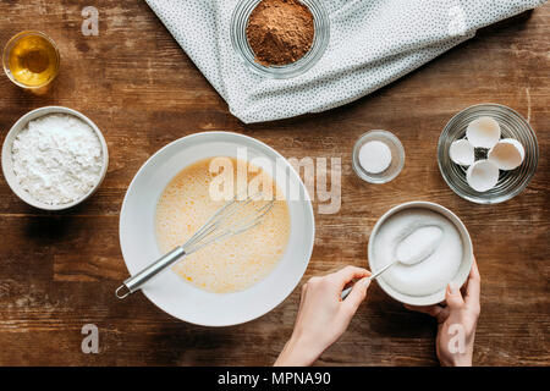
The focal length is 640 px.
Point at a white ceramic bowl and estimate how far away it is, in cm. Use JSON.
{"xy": [174, 284], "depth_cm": 85.4}
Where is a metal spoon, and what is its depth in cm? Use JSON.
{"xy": [406, 254], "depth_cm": 85.5}
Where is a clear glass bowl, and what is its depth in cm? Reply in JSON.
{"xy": [505, 177], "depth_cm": 87.9}
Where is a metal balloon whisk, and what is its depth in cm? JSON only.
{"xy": [205, 236], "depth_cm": 86.0}
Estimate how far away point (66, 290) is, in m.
0.89
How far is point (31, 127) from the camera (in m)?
0.85
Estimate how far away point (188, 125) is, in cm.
88.8
